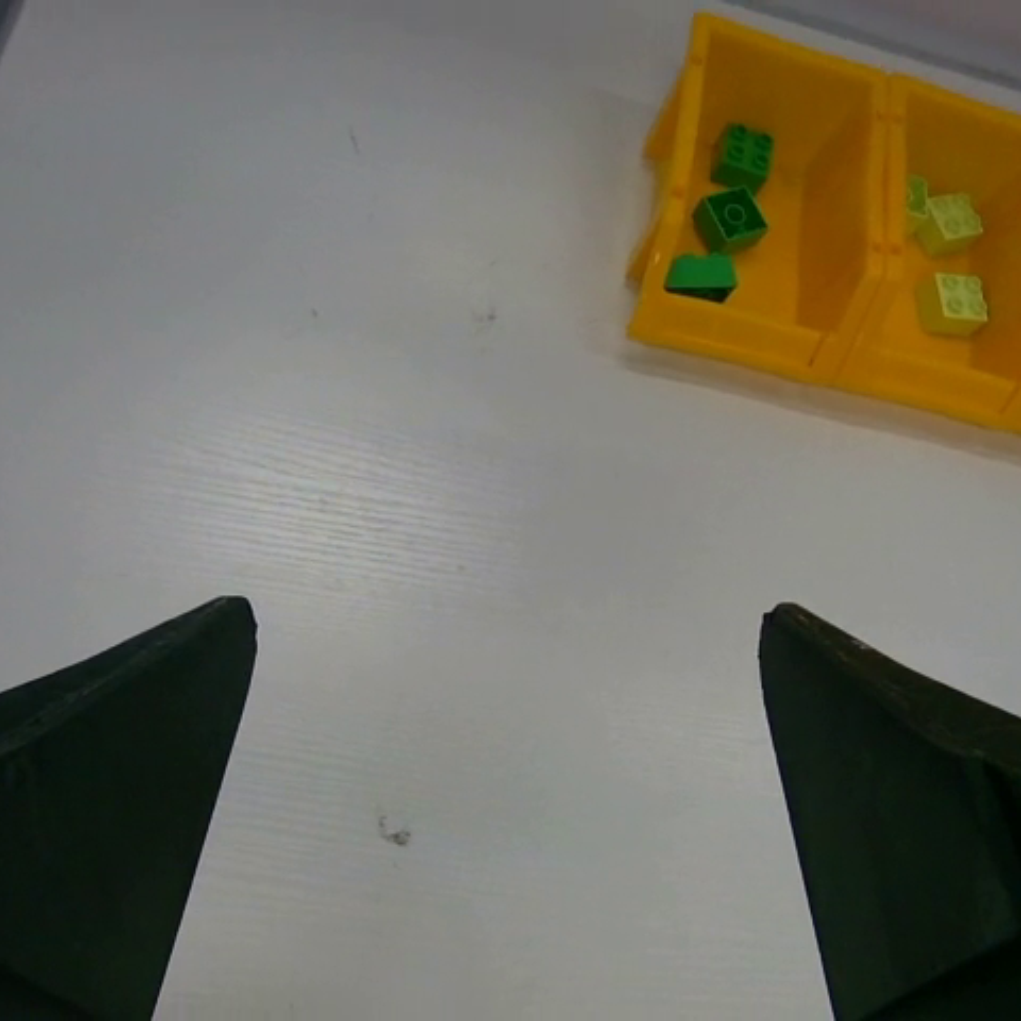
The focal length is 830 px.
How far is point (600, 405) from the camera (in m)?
0.460
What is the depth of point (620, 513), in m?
0.444
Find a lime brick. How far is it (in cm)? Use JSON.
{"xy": [953, 309], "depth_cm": 49.7}
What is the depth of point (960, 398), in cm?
46.8
